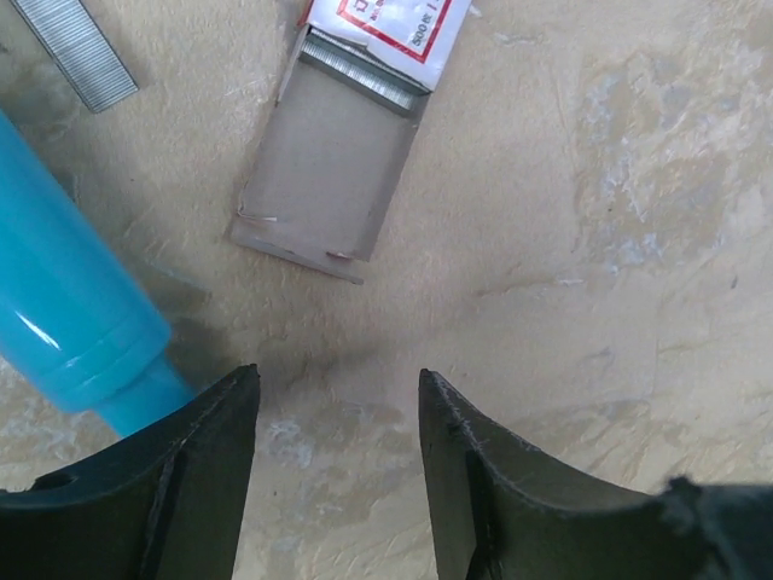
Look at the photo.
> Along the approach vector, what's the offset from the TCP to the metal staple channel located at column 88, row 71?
~1.6 inches
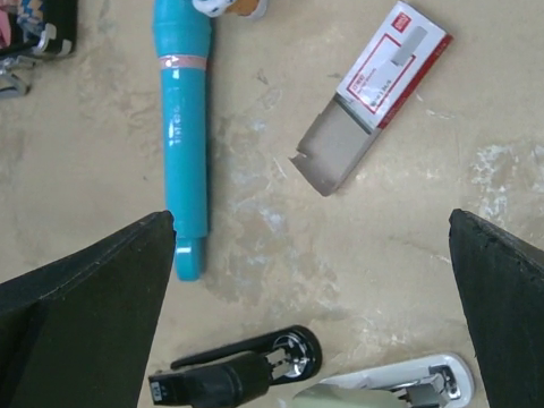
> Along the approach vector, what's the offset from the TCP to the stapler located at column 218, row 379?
~0.9 inches
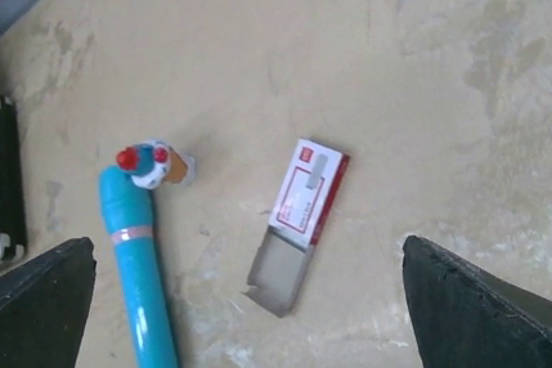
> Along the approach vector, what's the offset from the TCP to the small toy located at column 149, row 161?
~9.1 inches
